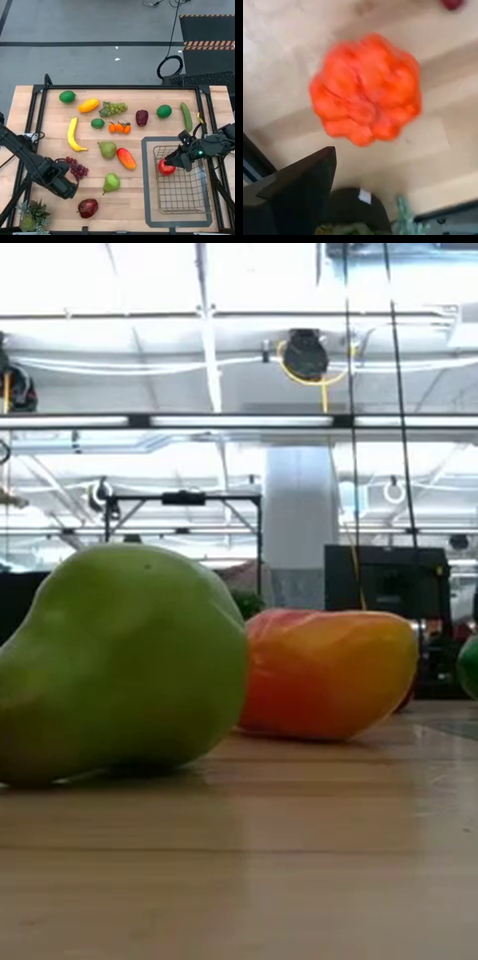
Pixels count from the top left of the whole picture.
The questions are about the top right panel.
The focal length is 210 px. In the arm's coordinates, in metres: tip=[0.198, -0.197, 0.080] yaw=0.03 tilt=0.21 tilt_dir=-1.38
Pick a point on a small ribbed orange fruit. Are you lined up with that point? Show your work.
Small ribbed orange fruit: pixel (366, 88)
Where the gripper would land: (404, 120)
Error right in the picture ≈ -0.023 m
Error up in the picture ≈ 0.024 m
Picture right, in the arm's axes = (cos(yaw), sin(yaw)) = (cos(0.03), sin(0.03)) = (1.000, 0.030)
Picture up, in the arm's axes = (-sin(yaw), cos(yaw)) = (-0.030, 1.000)
Move = error right × picture right + error up × picture up = -0.023 × (1.000, 0.030) + 0.024 × (-0.030, 1.000) = (-0.024, 0.023) m
New position = tip + move = (0.198, -0.197) + (-0.024, 0.023) = (0.174, -0.174) m
Length of the move = √((-0.024)² + 0.023²) = 0.033 m
Lined up (within 0.02 m)? 0.033 ≥ 0.02, so no
